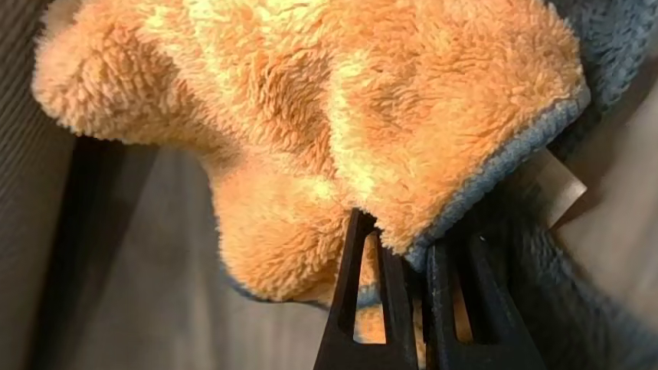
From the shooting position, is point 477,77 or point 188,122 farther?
point 188,122

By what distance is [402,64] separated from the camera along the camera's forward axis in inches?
4.09

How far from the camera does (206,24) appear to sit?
0.382ft

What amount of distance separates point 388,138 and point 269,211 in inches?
1.70

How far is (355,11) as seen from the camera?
0.105 meters

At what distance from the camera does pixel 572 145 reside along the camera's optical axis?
4.46 inches

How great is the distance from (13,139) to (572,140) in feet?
0.569

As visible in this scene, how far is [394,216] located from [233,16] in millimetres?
58

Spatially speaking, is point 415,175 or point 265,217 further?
point 265,217

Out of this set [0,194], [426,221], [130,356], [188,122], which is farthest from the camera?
[130,356]

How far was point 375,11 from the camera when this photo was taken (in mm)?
103

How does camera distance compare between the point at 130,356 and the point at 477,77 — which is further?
the point at 130,356

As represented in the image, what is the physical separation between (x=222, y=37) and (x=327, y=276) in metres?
0.066

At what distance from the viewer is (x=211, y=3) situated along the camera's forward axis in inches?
4.59

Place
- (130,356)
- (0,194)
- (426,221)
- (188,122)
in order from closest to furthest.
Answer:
1. (426,221)
2. (188,122)
3. (0,194)
4. (130,356)

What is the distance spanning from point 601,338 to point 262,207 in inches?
3.83

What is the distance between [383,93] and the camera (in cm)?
10.8

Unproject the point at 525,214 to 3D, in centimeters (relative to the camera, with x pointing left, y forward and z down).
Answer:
(-4.9, 12.0, 0.8)

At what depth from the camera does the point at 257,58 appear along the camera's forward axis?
0.365ft

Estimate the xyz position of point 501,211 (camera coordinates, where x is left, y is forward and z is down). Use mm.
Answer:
(-44, 121, 7)

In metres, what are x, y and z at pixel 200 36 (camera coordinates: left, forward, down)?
(0.029, 0.116, -0.034)

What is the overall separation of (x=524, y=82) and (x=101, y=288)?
0.709 feet

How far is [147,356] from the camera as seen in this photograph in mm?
234
